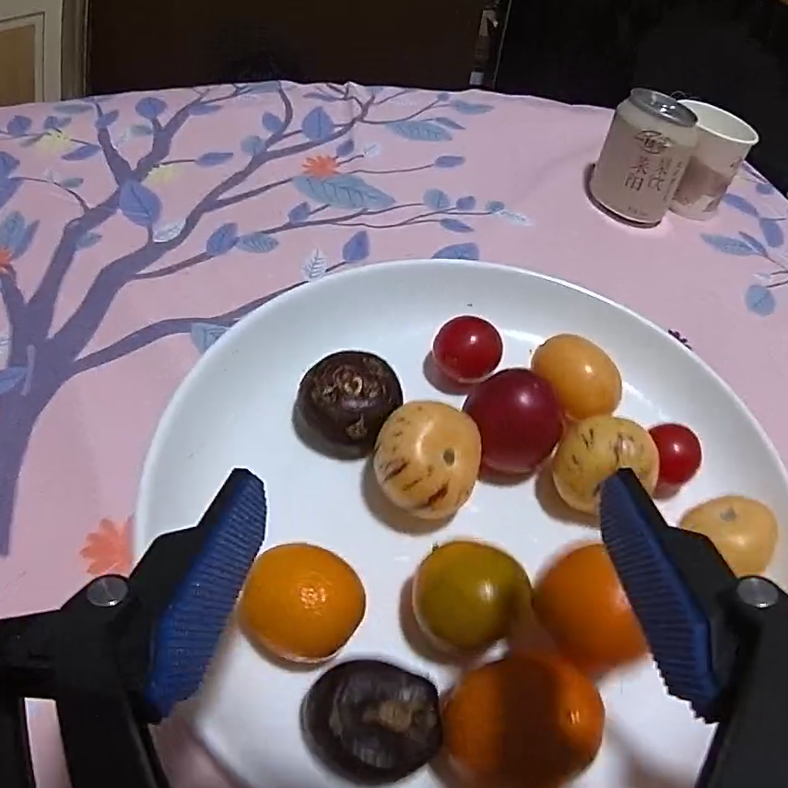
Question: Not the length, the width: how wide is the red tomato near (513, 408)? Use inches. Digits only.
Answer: 1.2

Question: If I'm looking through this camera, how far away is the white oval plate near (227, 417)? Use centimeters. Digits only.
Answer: 19.8

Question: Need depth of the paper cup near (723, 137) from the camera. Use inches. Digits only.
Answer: 14.5

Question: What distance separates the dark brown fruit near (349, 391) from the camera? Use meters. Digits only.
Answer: 0.210

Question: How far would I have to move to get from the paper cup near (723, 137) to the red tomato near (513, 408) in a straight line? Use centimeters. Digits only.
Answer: 30.5

